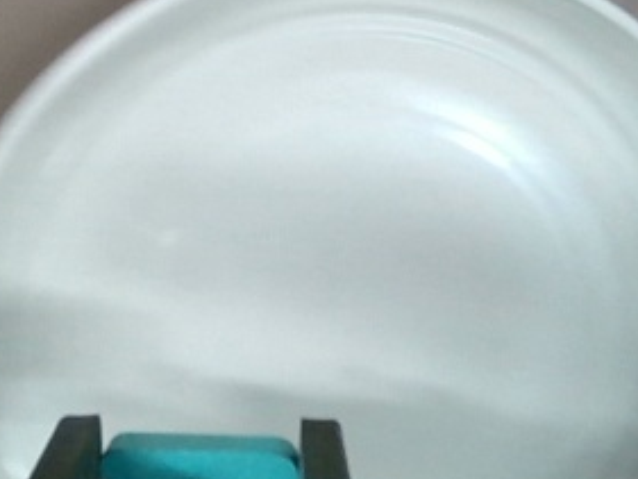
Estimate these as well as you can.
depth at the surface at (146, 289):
21.0 centimeters.
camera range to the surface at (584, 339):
22.7 centimeters.
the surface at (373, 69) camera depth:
20.2 centimeters.
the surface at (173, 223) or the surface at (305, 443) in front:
The surface at (305, 443).
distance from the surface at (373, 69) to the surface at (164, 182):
5.5 centimeters.
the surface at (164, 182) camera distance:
20.3 centimeters.
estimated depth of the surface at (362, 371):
22.4 centimeters.
